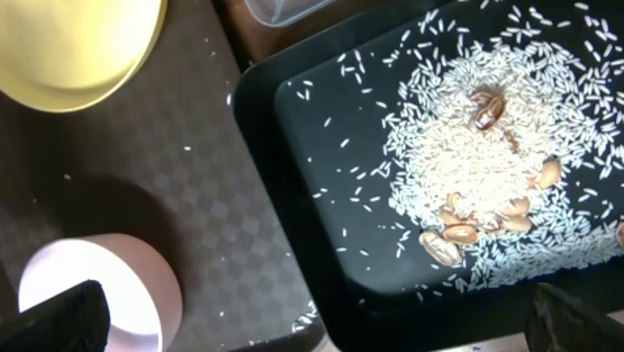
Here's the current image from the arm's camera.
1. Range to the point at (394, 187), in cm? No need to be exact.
27 cm
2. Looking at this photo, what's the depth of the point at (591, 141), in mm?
231 mm
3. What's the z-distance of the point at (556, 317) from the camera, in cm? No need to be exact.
8 cm
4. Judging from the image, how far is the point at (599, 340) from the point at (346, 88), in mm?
208 mm
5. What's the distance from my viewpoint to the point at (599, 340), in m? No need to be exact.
0.07 m
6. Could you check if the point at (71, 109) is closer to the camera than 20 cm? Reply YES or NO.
NO
